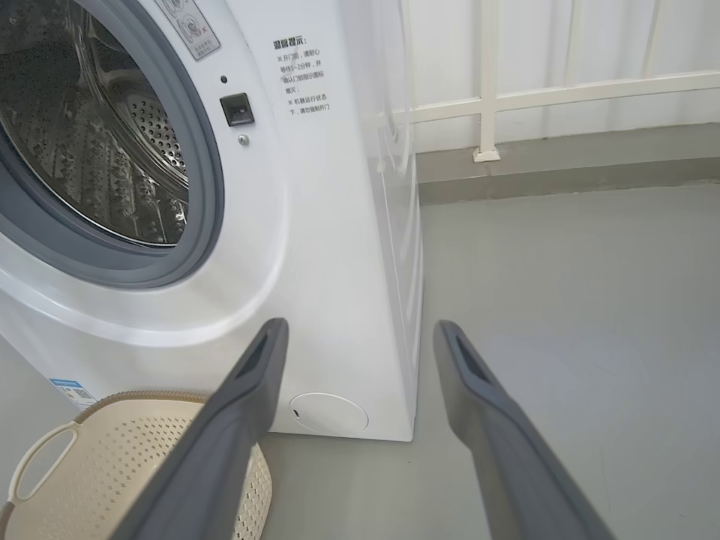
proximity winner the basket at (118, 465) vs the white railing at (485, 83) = The basket
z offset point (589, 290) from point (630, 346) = 11.4 centimeters
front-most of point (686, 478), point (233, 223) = Point (233, 223)
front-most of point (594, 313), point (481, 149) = Point (594, 313)
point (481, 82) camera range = 96.3 centimeters
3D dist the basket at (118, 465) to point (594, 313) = 80.0 centimeters
